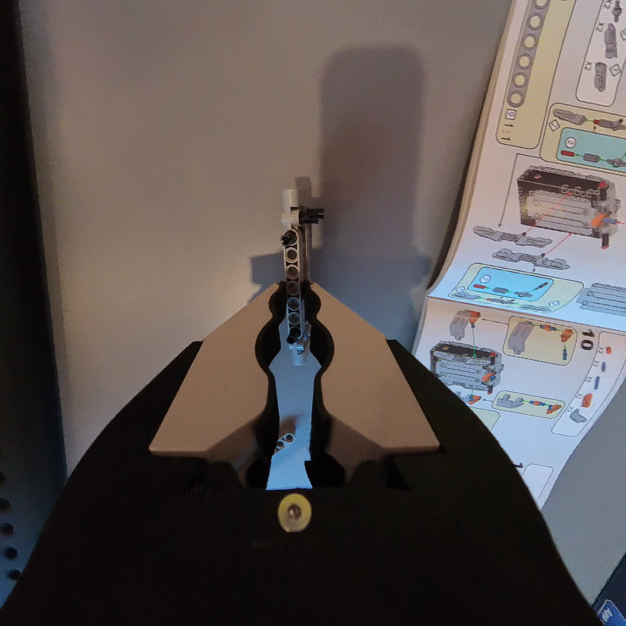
Camera-to-point at (350,312) range? 11.0 centimeters
Estimate how far the point at (368,149) lies from the point at (156,265) in the physical scene. 13.1 centimeters
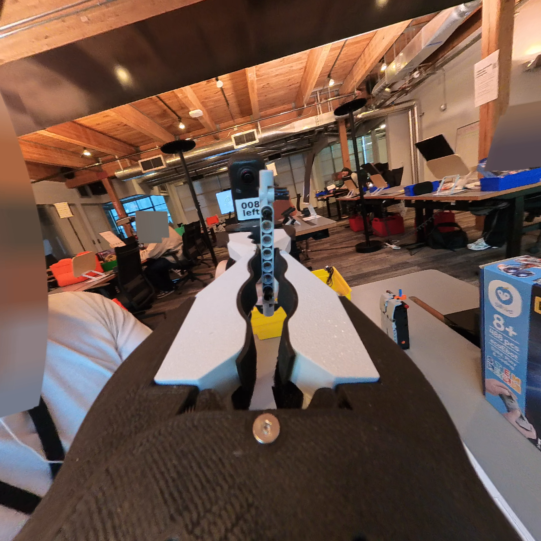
Camera-to-point at (97,454) range? 4.9 centimeters
Estimate how far the point at (333,11) lies from the point at (121,36) in the physical scene. 208.6 centimeters
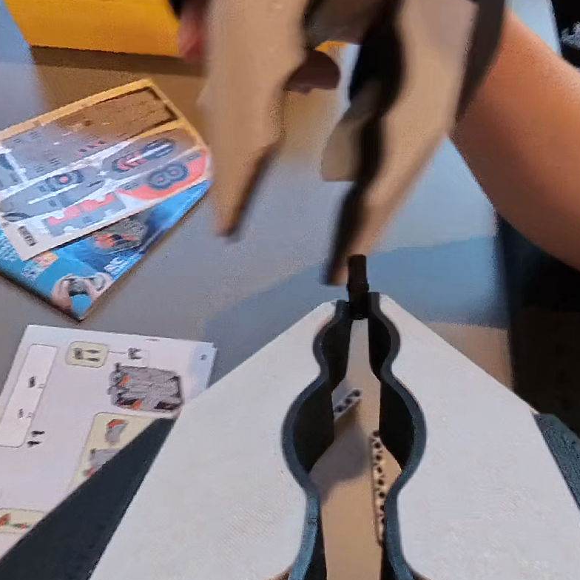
Camera-to-point at (376,268) range? 45.6 centimeters
Estimate how far the point at (28,40) lies from the point at (266,251) in the physical scene. 30.5 centimeters
